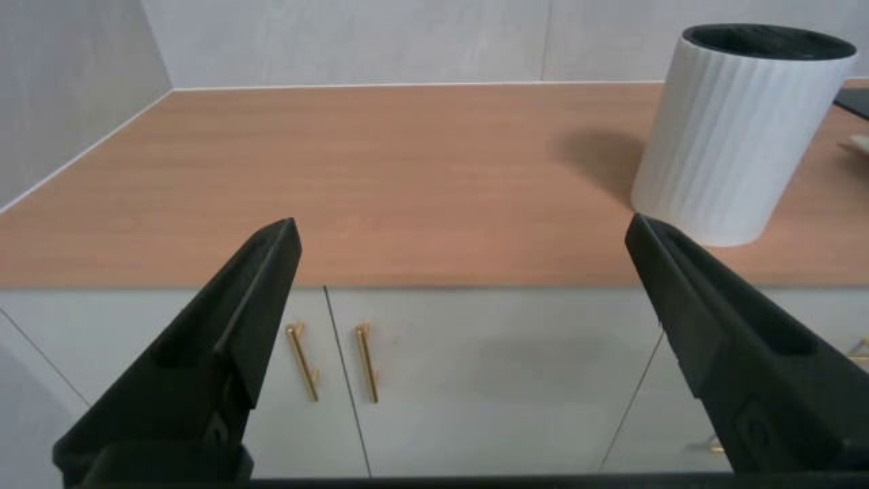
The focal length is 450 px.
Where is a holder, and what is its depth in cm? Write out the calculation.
Position in the image: (747, 129)
Edges: (664, 87), (801, 157)
Size in pixels = sqrt((801 - 664)^2 + (157 - 87)^2) = 154 px
Real size: about 14.5 cm
Distance = focal length * real size / size in pixels = 450 * 14.5 / 154 = 42.4 cm
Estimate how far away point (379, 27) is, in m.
0.881
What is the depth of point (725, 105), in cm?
40.8
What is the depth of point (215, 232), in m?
0.526
